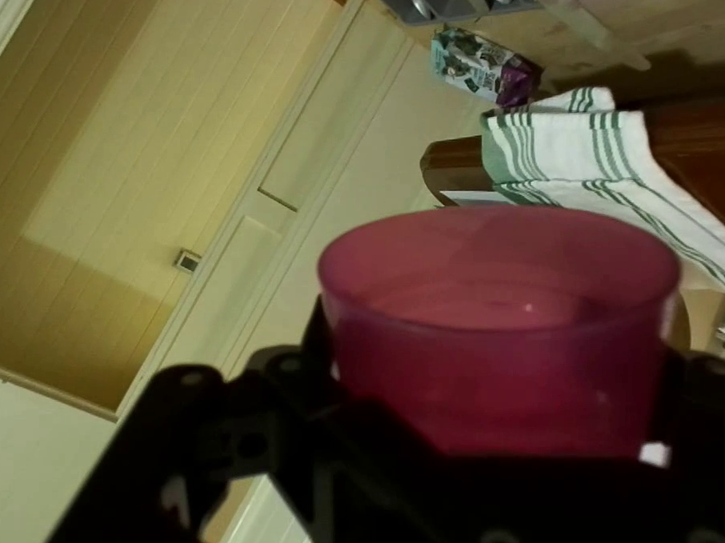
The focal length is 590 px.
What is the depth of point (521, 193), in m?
0.67
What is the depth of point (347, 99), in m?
2.02
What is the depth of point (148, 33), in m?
2.62
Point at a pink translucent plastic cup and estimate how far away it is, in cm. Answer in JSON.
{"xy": [476, 265], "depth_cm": 18.0}
